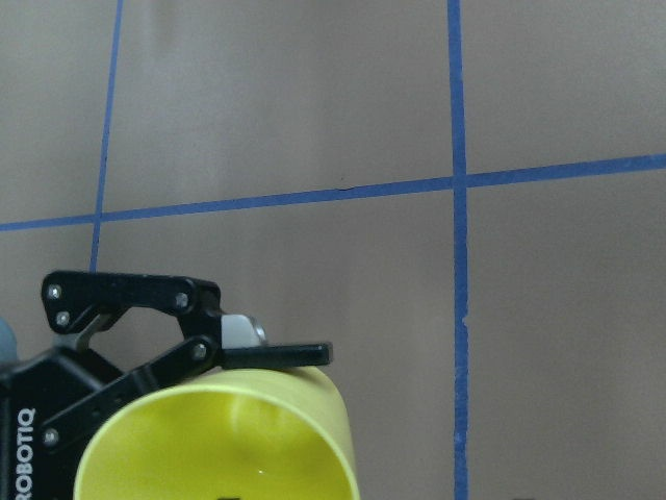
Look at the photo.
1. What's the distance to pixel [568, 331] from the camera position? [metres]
0.319
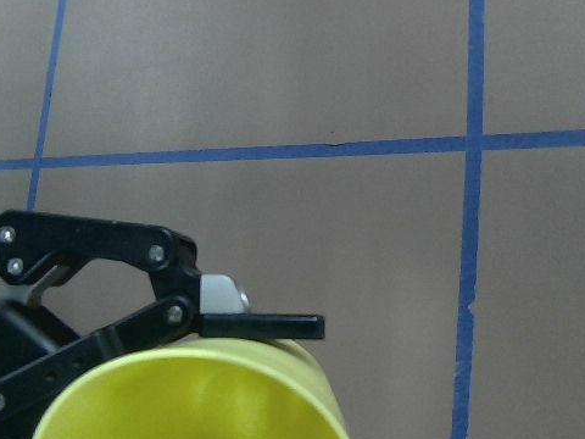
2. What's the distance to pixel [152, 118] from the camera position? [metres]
0.482
